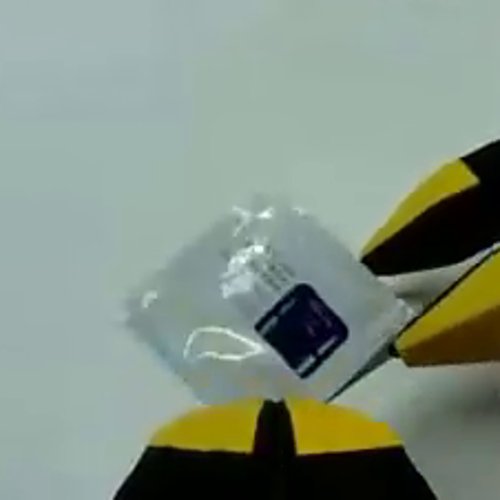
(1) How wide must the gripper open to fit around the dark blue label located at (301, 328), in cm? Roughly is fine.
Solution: 2
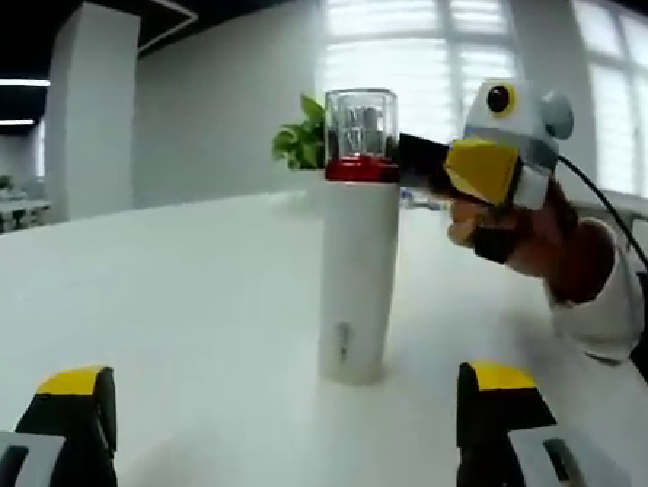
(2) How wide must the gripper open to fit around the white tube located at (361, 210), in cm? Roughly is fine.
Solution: 4
